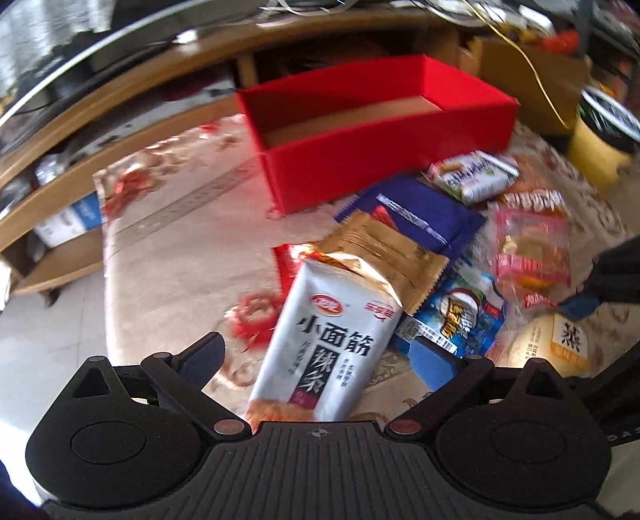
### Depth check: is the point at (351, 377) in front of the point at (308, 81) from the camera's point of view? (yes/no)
yes

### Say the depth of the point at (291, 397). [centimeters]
15.0

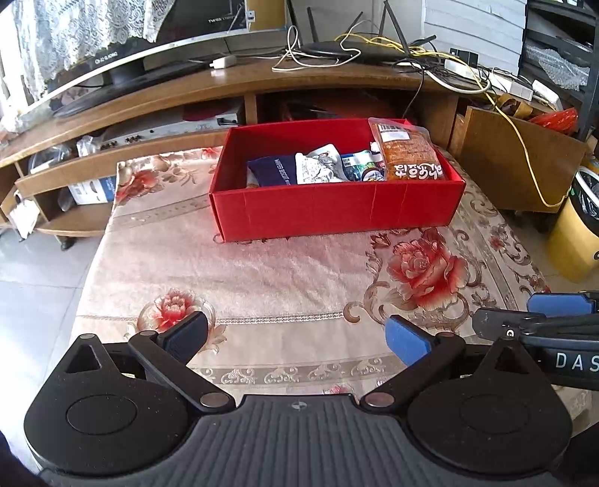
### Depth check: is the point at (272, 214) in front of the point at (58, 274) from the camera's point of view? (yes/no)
yes

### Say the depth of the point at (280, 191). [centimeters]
27.0

